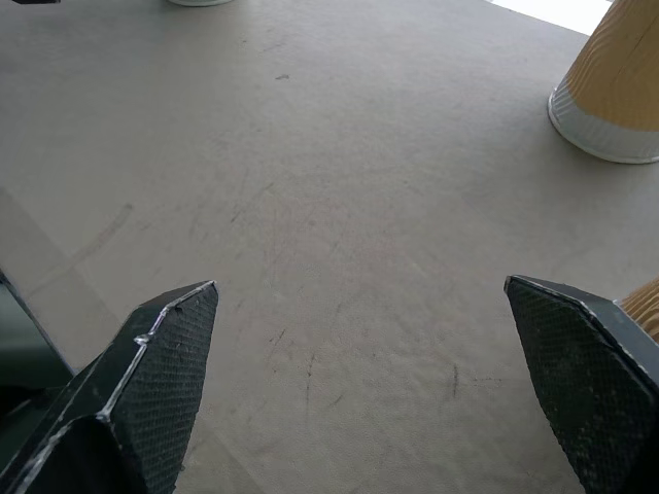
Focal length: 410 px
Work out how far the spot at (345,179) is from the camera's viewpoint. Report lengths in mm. Depth: 214 mm.
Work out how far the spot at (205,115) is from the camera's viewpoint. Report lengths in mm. Depth: 250 mm.
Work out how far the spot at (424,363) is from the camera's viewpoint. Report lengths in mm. Depth: 155 mm.
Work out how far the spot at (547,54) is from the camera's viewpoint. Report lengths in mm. Depth: 273 mm.
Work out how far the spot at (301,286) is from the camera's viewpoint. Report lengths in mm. Depth: 177 mm.
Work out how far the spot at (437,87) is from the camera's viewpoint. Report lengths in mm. Depth: 256 mm.
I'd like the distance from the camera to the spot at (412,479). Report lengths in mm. Roughly 132 mm.
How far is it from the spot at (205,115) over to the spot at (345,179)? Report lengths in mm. My estimate is 103 mm.
